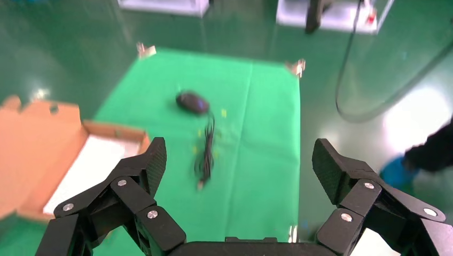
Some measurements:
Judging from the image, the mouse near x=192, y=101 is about 10.5 centimeters long.
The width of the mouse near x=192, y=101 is 5.4 centimeters.
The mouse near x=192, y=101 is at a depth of 67.8 centimeters.
